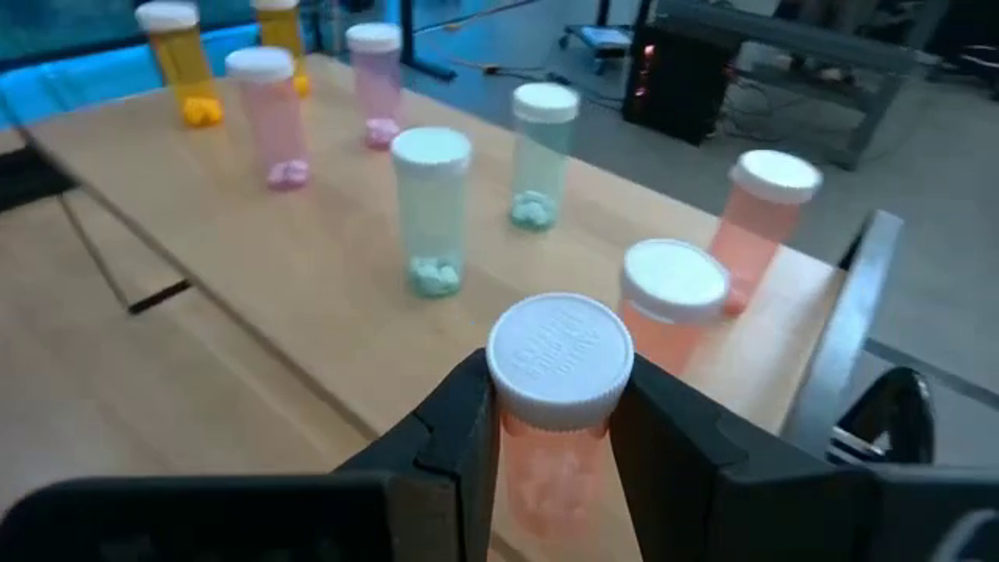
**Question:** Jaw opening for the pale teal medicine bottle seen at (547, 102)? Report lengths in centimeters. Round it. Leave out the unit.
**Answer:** 2

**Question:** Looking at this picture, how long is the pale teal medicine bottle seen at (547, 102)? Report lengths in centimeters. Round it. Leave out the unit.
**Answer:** 7

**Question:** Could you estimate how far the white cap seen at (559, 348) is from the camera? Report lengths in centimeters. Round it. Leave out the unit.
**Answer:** 9

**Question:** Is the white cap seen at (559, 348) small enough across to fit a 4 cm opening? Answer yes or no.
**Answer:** Yes

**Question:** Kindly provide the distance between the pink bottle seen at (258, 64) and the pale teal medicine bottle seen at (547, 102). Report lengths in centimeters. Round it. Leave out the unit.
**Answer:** 13

